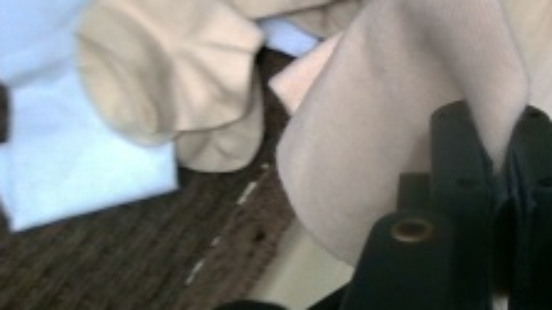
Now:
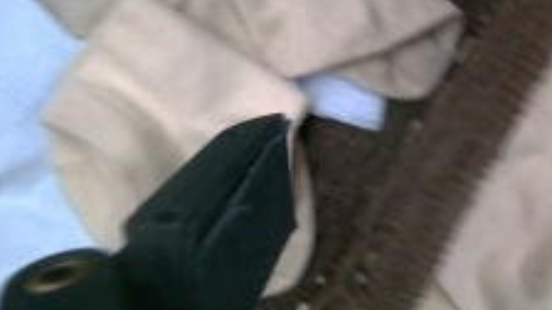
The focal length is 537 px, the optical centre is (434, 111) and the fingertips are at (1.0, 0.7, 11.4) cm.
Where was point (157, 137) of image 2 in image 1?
[157, 51]
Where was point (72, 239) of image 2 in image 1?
[86, 121]
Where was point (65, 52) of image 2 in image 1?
out of view
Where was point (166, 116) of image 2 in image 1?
[163, 38]
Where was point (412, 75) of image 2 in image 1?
[341, 24]
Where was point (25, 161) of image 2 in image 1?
[54, 62]
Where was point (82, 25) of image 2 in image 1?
out of view
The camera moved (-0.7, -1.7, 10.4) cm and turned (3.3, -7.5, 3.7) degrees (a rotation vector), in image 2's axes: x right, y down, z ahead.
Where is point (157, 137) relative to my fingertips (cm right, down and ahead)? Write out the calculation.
In image 1: (157, 51)
Lens distortion: small
Without the rotation = (157, 51) rotated by (-3.3, 7.5, -3.7) degrees = (240, 99)
Shift in x = 240 - 157 = 83 px
Pixels from centre = 240 - 434 = -194 px
Depth = (focal length · move right - pixels from centre · move ahead) / shift = (537 · (-0.7) - (-194) · 10.4) / 83 = (-375.9 - (-2017.6)) / 83 = 1641.7 / 83 = 19.8 cm
Right of the camera = (x - centre x) · depth / focal length = (157 - 434) · 19.8 / 537 = -10.2 cm
Down from the camera = (y - centre y) · depth / focal length = (137 - 111) · 19.8 / 537 = 1.0 cm
From the fingertips = (right, down, depth) - fingertips = (-10.2, 1.0, 19.8) - (1.0, 0.7, 11.4) = (-11.2, 0.3, 8.4) cm
Between the fingers? no
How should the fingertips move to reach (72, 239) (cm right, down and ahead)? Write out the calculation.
In image 1: (86, 121)
Lens distortion: small
Without the rotation = (86, 121) rotated by (-3.3, 7.5, -3.7) degrees = (180, 169)
Shift in x = 180 - 72 = 108 px
Pixels from centre = 180 - 434 = -254 px
Depth = (focal length · move right - pixels from centre · move ahead) / shift = (537 · (-0.7) - (-254) · 10.4) / 108 = (-375.9 - (-2641.6)) / 108 = 2265.7 / 108 = 21.0 cm
Right of the camera ≈ -14.3 cm
Down from the camera ≈ 5.1 cm
From the fingertips = (right, down, depth) - fingertips = (-14.3, 5.1, 21.0) - (1.0, 0.7, 11.4) = (-15.3, 4.4, 9.6) cm
Between the fingers? no
